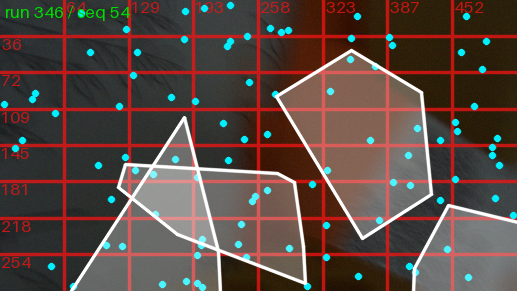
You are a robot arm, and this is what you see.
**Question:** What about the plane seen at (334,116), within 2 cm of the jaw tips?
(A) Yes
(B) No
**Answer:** B

